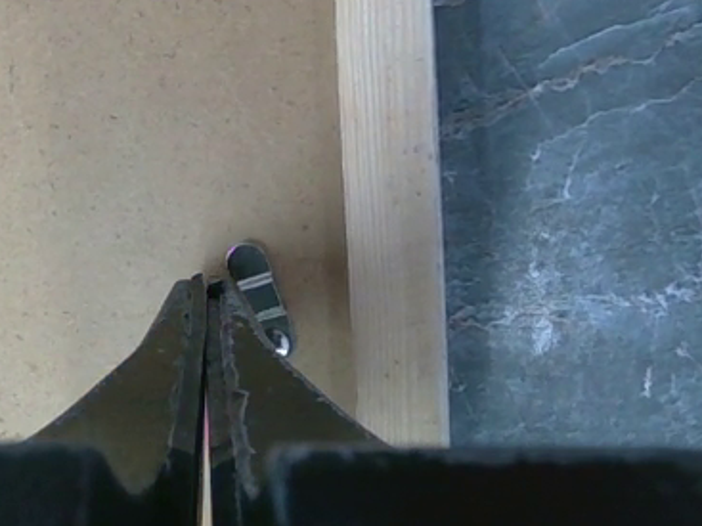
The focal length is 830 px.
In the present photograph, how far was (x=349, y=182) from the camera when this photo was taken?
14.5cm

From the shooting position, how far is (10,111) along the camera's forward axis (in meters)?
0.151

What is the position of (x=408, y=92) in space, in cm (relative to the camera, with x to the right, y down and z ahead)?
(0.9, -2.8, 13.8)

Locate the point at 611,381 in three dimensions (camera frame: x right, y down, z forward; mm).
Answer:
(45, 21, 159)

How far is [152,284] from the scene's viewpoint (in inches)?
6.21

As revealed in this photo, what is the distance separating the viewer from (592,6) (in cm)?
14.6

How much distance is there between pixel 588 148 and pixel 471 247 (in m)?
0.026

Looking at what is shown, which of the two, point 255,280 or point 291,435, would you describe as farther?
point 255,280

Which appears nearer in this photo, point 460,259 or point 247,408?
point 247,408

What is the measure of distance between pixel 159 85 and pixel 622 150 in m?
0.083

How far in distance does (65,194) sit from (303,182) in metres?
0.047

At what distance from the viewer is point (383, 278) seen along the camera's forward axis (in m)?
0.147

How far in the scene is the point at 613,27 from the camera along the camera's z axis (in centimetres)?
14.6

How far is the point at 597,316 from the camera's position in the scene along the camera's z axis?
15.7cm

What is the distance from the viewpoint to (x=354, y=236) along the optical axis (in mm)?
147

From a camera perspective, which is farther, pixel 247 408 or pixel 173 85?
pixel 173 85

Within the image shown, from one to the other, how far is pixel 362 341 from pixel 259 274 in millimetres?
23

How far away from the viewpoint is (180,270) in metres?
0.157

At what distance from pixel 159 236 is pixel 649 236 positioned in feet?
0.287

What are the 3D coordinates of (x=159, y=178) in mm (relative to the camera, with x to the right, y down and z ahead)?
(-36, -16, 153)

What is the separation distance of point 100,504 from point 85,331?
0.131m
